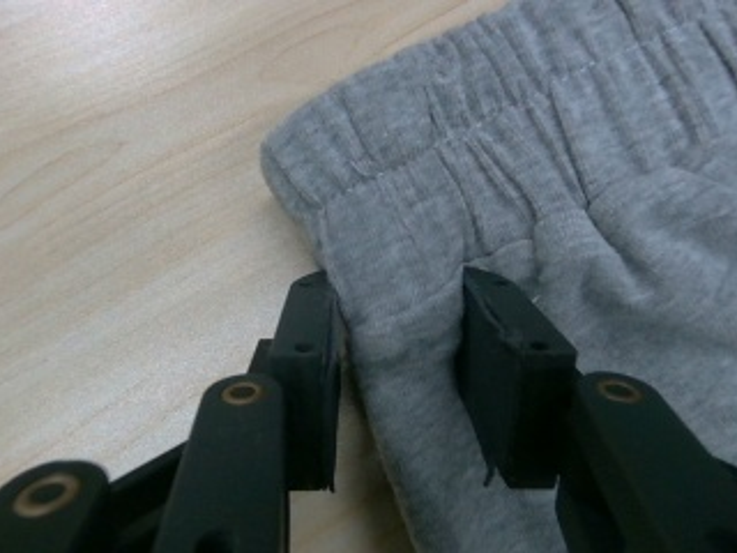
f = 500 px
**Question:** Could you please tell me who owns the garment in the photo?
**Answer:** Sorry, the photo doesn't show who owns the garment.

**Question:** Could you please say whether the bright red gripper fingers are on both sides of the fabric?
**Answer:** They are on both sides, but they're black.

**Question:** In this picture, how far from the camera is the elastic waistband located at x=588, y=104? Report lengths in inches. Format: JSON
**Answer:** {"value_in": 3.9}

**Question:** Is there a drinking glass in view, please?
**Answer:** No, there is no drinking glass in view.

